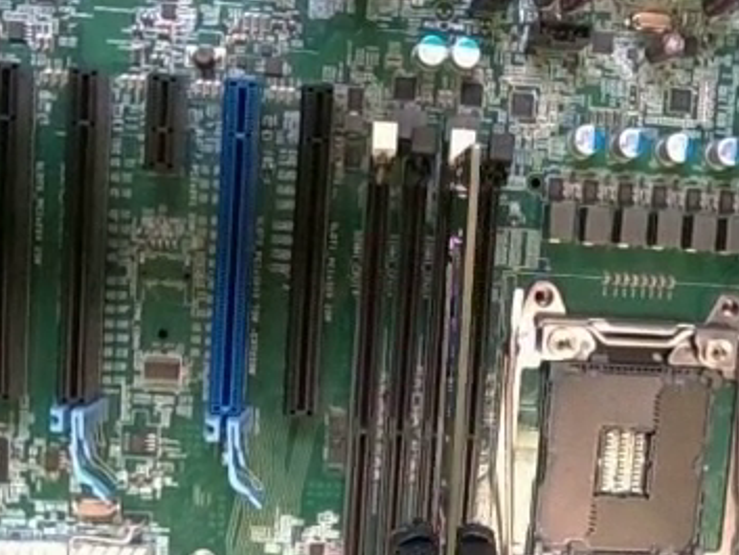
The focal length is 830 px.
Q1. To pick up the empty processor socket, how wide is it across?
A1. Roughly 4.8 centimeters.

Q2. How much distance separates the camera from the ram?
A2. Roughly 23.2 centimeters.

